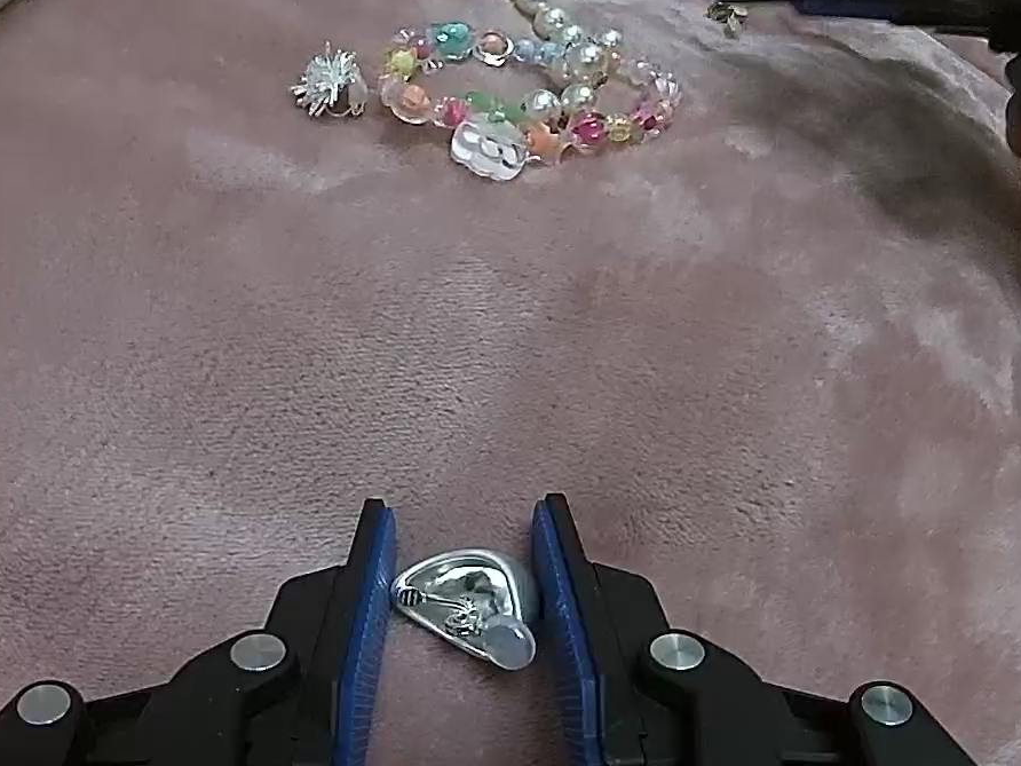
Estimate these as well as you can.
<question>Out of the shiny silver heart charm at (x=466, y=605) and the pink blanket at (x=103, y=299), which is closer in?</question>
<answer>shiny silver heart charm</answer>
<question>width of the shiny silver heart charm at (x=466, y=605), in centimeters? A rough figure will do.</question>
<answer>2</answer>
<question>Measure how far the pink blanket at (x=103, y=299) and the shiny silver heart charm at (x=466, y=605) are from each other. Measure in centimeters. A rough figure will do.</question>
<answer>9</answer>
